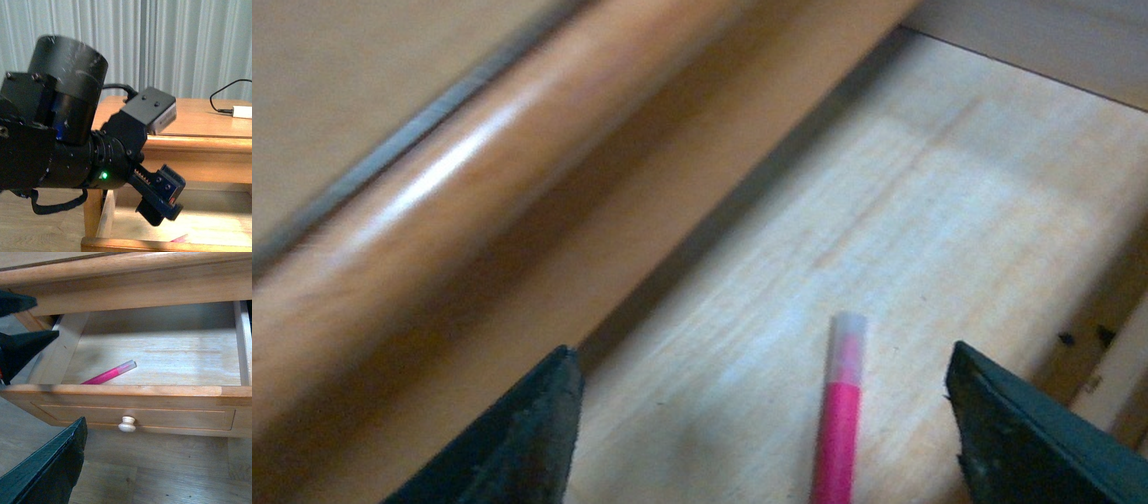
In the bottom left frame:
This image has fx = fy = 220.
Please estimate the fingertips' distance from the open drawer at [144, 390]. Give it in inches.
6.2 inches.
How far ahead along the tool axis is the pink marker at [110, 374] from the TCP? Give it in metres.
0.278 metres.
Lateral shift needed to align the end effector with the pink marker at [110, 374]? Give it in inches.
3.6 inches to the left.
